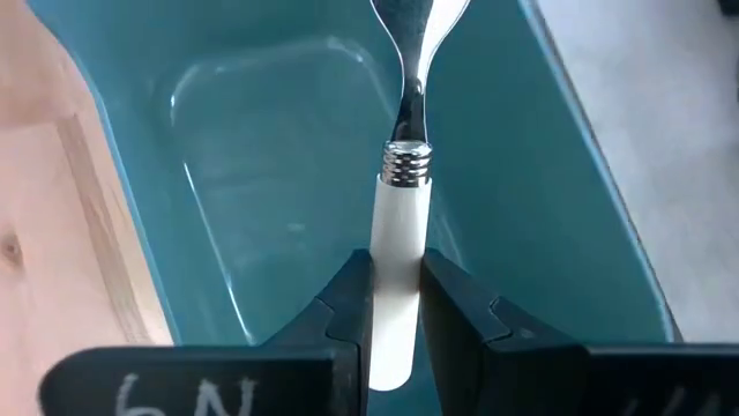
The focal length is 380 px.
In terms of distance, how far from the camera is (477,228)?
0.24m

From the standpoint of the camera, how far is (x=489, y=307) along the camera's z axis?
0.07 m

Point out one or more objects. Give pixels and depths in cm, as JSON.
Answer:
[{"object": "utensil", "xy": [402, 220], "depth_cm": 9.2}]

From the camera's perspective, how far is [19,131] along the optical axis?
0.21 metres

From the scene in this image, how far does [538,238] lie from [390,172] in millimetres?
146

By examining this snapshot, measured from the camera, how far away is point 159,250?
0.16 meters

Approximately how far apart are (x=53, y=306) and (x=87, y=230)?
4.3cm

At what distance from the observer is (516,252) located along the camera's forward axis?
220 millimetres

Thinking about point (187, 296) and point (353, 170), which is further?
point (353, 170)

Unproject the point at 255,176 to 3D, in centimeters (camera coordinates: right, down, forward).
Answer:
(-7.1, -2.0, 23.9)

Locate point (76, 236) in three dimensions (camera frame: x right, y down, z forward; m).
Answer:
(-0.164, 0.016, 0.211)

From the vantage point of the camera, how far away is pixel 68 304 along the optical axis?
0.668 feet

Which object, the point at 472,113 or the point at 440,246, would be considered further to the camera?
the point at 440,246

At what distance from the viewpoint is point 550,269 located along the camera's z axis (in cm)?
20.1

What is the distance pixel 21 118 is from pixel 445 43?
247 mm

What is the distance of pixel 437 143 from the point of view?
0.827ft

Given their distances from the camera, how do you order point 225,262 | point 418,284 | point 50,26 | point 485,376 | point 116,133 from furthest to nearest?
point 225,262
point 116,133
point 50,26
point 418,284
point 485,376
